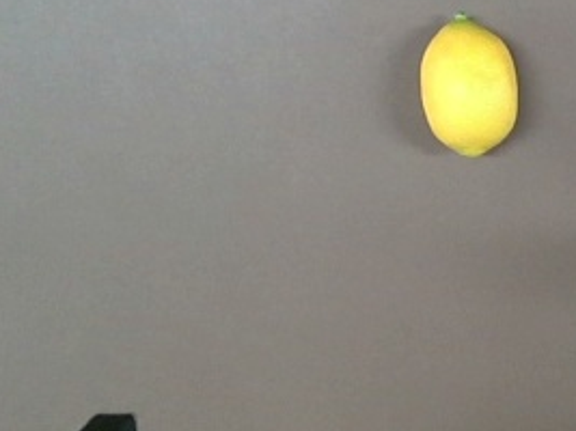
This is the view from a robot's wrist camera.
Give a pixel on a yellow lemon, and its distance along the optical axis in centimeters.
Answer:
x=471, y=87, 50.6 cm
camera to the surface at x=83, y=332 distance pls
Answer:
63.9 cm.
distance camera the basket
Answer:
Can't see any basket.
